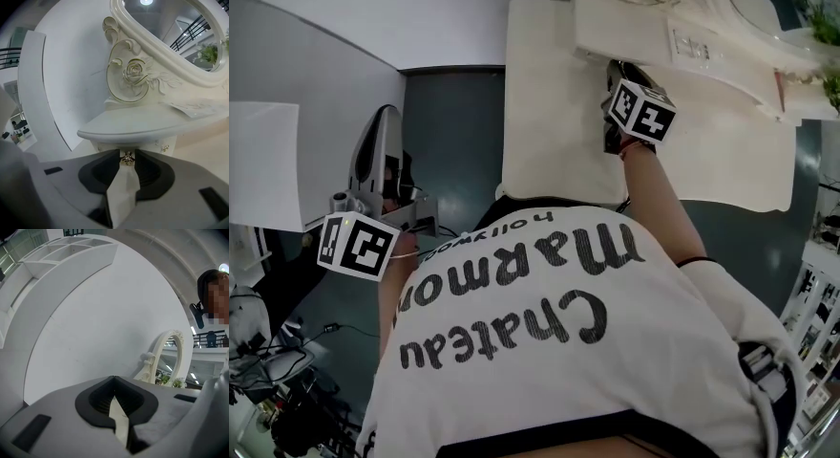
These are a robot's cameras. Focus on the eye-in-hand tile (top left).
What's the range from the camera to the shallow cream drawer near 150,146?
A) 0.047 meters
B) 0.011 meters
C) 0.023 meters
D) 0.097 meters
D)
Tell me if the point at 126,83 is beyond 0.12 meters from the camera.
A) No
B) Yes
B)
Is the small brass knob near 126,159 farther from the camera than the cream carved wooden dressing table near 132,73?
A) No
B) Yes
A)
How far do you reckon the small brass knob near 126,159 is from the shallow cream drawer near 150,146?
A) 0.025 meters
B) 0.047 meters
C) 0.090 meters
B)
